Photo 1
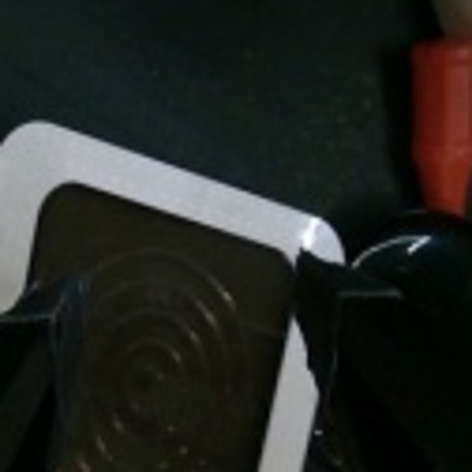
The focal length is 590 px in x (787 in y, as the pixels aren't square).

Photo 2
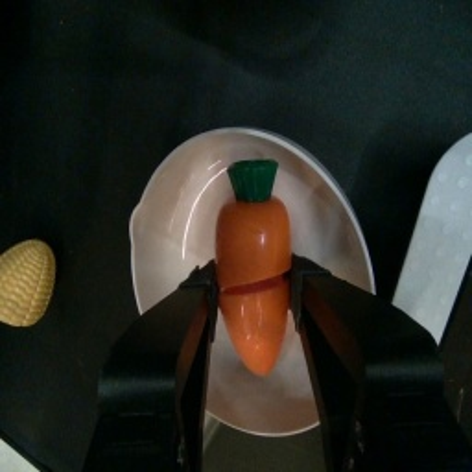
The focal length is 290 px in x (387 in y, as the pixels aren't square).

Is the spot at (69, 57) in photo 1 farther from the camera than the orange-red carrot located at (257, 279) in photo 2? Yep
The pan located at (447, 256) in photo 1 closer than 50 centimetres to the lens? Yep
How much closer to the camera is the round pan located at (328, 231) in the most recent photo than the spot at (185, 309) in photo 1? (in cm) 11.5 centimetres
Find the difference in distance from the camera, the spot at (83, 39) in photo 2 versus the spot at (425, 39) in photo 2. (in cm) 4.7 centimetres
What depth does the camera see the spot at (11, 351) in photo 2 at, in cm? 25.5 centimetres
